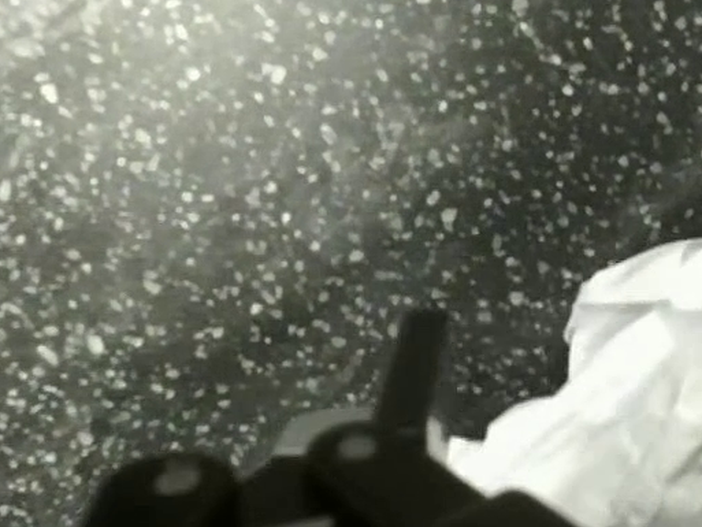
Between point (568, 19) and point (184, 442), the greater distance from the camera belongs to point (184, 442).
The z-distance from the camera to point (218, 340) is twenty-one centimetres.
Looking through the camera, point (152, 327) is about twenty-one centimetres away.
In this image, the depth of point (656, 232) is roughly nineteen centimetres.
